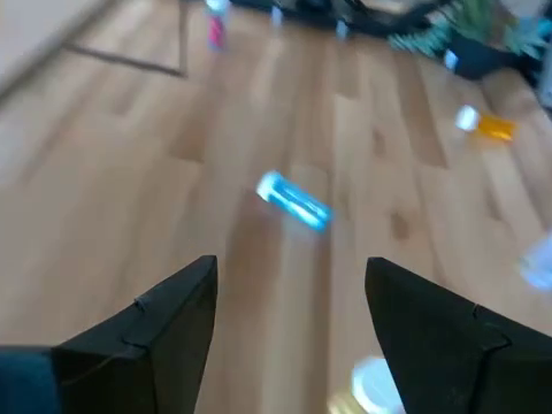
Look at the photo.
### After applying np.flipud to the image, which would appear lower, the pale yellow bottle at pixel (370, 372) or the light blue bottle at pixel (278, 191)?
The light blue bottle.

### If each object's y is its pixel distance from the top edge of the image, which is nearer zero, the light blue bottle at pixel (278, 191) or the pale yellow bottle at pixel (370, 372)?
The light blue bottle.

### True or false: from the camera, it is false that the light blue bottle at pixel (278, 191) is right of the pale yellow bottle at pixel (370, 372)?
True.

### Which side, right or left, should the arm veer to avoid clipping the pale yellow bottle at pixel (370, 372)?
Left.

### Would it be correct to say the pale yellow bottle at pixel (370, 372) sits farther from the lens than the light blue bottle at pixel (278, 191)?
No.

